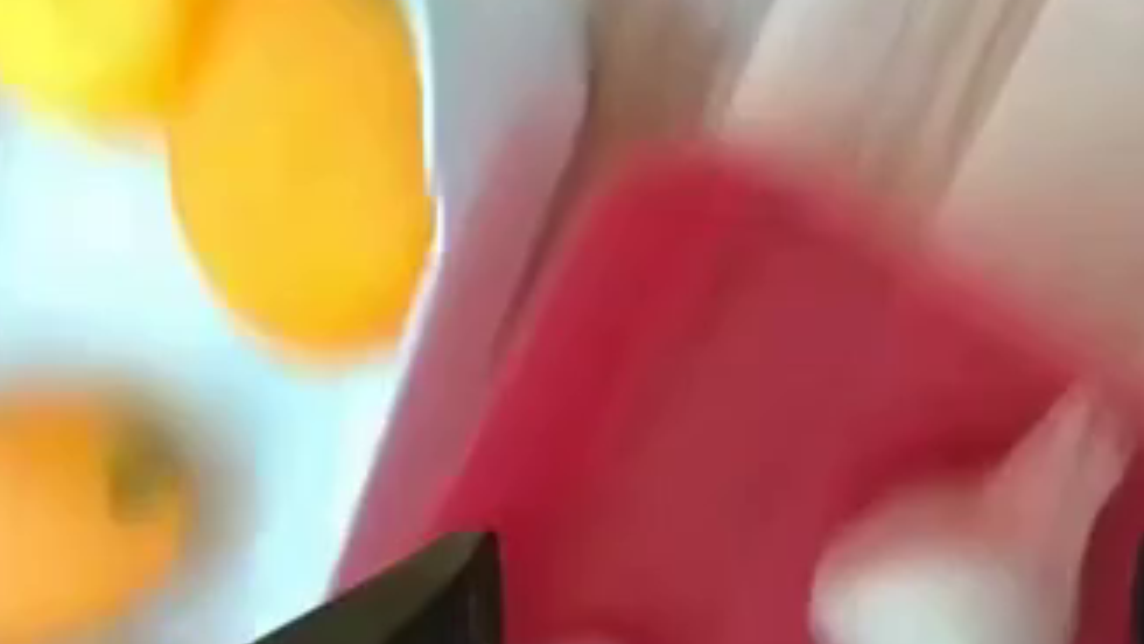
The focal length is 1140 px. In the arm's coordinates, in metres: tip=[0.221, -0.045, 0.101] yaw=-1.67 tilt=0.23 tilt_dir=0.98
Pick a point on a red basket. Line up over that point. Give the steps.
Red basket: pixel (739, 379)
Spot straight below the gripper: (891, 353)
Offset right in the picture ≈ -0.029 m
Offset up in the picture ≈ -0.007 m
Picture right, in the arm's axes = (cos(yaw), sin(yaw)) = (cos(-1.67), sin(-1.67)) = (-0.099, -0.995)
Picture up, in the arm's axes = (-sin(yaw), cos(yaw)) = (0.995, -0.099)
Move = offset right × picture right + offset up × picture up = -0.029 × (-0.099, -0.995) + (-0.007) × (0.995, -0.099) = (-0.004, 0.030) m
Goal = tip + move = (0.221, -0.045) + (-0.004, 0.030) = (0.217, -0.015) m
Distance to move = √((-0.004)² + 0.030²) = 0.030 m
Lined up to begin with (within 0.02 m)? 0.030 ≥ 0.02, so no
